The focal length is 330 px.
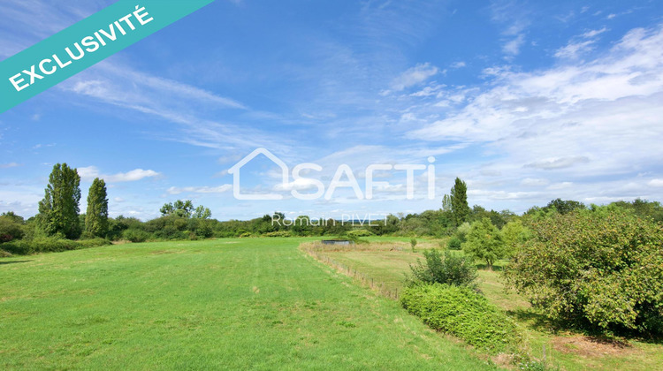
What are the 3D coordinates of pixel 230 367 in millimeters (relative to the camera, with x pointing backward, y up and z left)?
(-7816, -4361, 2418)

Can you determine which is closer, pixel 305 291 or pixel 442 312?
pixel 442 312

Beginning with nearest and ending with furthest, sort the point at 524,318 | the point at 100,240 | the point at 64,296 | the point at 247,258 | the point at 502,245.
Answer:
1. the point at 524,318
2. the point at 64,296
3. the point at 502,245
4. the point at 247,258
5. the point at 100,240

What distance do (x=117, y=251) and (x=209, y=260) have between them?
64.4ft

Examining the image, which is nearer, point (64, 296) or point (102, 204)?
point (64, 296)

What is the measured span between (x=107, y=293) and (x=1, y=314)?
431cm

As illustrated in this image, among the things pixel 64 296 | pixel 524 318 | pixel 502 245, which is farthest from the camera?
pixel 502 245

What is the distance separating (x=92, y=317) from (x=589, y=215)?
60.1ft

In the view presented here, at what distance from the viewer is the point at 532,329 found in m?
11.8

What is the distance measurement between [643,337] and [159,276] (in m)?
24.7

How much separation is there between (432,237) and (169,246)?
56.6m

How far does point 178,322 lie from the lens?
11555mm

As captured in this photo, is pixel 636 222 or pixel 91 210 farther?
pixel 91 210

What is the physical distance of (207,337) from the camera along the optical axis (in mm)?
9922

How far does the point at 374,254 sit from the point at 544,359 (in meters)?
37.7

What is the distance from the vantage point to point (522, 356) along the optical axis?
8539mm

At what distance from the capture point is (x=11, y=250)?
37.8 m

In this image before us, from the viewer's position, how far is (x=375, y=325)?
11656 mm

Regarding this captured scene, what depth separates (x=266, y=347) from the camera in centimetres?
920

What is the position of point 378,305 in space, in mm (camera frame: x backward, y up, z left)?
(-14688, -5377, -2123)

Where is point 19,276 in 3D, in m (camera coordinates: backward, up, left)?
(-21.59, -5.98, 20.56)

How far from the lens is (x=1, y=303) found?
14.0 meters

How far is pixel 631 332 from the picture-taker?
10.4m
